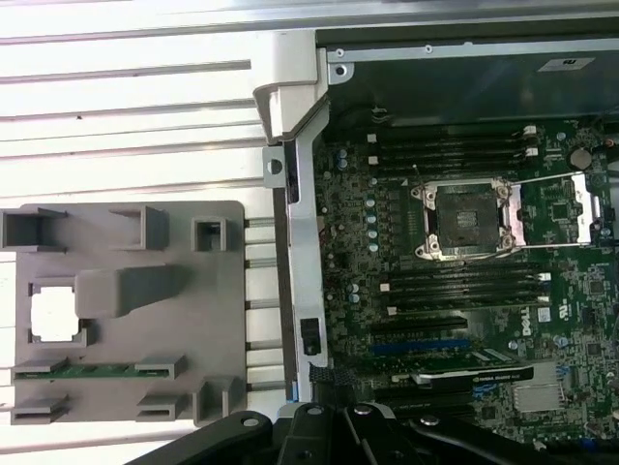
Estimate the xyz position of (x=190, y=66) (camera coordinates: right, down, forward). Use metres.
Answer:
(-0.118, -0.172, 0.381)

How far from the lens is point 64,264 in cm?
36.4

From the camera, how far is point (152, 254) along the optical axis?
366 millimetres

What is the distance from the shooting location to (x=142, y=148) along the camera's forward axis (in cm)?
37.7

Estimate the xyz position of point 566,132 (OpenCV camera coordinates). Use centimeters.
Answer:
(25.1, -10.3, 36.8)

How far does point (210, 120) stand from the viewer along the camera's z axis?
14.94 inches

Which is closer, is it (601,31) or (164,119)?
(601,31)

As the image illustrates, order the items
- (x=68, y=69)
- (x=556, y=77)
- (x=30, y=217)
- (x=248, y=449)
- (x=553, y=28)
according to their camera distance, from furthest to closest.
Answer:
(x=68, y=69) → (x=30, y=217) → (x=556, y=77) → (x=553, y=28) → (x=248, y=449)

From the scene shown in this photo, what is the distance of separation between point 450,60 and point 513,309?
246 millimetres

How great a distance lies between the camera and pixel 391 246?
14.11 inches

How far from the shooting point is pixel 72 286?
35.3 centimetres

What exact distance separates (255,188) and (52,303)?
8.46 inches

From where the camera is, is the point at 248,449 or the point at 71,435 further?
the point at 71,435

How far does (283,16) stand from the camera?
0.39 meters

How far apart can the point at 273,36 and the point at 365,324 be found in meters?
0.25

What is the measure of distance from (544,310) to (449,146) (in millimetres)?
179

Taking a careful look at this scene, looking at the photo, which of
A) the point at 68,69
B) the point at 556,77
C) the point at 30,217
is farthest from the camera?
the point at 68,69

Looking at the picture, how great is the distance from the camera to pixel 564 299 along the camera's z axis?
0.36 metres

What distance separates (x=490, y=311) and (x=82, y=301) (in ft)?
1.10

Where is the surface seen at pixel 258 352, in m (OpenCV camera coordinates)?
(-0.048, 0.111, 0.372)

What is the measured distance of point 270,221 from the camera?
377 mm

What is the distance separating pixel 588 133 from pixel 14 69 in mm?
569

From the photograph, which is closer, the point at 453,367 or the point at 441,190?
the point at 453,367
